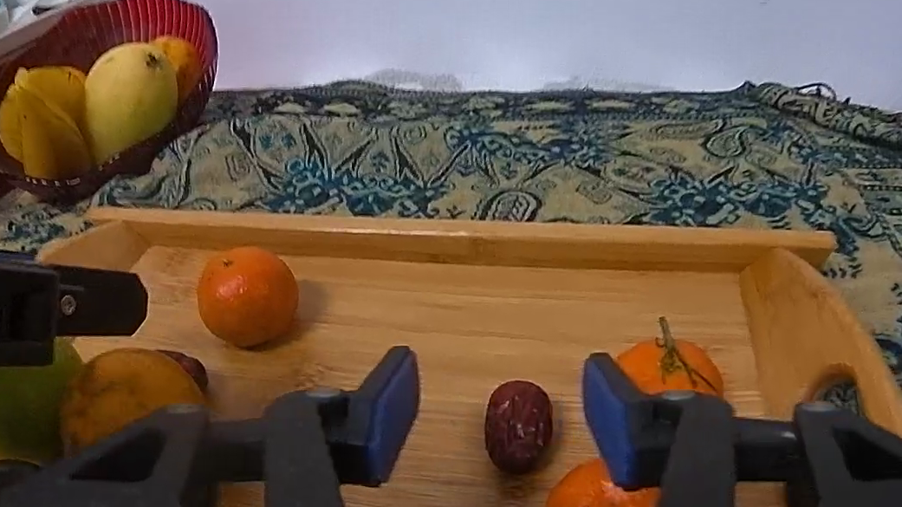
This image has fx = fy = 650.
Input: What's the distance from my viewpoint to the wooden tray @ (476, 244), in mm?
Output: 279
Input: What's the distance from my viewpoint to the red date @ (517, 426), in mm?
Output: 189
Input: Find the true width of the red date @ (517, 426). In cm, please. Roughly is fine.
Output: 2
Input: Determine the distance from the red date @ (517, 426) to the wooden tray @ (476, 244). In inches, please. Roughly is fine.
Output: 4
